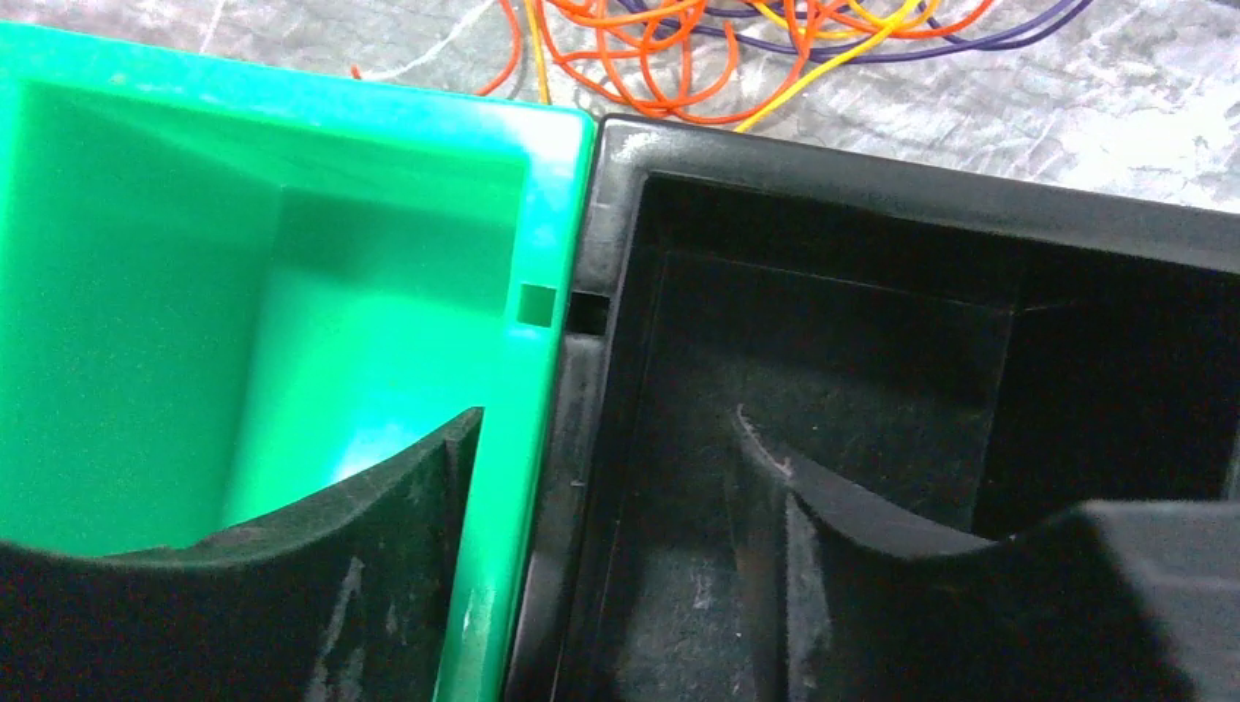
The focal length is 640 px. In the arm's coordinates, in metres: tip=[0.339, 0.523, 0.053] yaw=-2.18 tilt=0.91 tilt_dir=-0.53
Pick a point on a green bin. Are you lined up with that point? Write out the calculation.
Green bin: at (290, 234)
Going straight down, the gripper lands at: (607, 427)
Gap right in the picture ≈ -0.104 m
Gap up in the picture ≈ 0.056 m
Picture right, in the arm's axes = (cos(yaw), sin(yaw)) = (cos(-2.18), sin(-2.18)) = (-0.572, -0.820)
Picture up, in the arm's axes = (-sin(yaw), cos(yaw)) = (0.820, -0.572)
Move = gap right * picture right + gap up * picture up = -0.104 * (-0.572, -0.820) + 0.056 * (0.820, -0.572) = (0.105, 0.053) m
New position = tip + move = (0.339, 0.523) + (0.105, 0.053) = (0.444, 0.576) m
Distance to move = sqrt(0.105^2 + 0.053^2) = 0.118 m
Lined up (within 0.02 m)? 0.118 >= 0.02, so no
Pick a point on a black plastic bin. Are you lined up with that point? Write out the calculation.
Black plastic bin: at (967, 328)
Going straight down, the gripper lands at: (607, 427)
Gap right in the picture ≈ 0.096 m
Gap up in the picture ≈ 0.025 m
Picture right, in the arm's axes = (cos(yaw), sin(yaw)) = (cos(-2.18), sin(-2.18)) = (-0.572, -0.820)
Picture up, in the arm's axes = (-sin(yaw), cos(yaw)) = (0.820, -0.572)
Move = gap right * picture right + gap up * picture up = 0.096 * (-0.572, -0.820) + 0.025 * (0.820, -0.572) = (-0.034, -0.093) m
New position = tip + move = (0.339, 0.523) + (-0.034, -0.093) = (0.305, 0.430) m
Distance to move = sqrt((-0.034)^2 + (-0.093)^2) = 0.099 m
Lined up (within 0.02 m)? 0.099 >= 0.02, so no
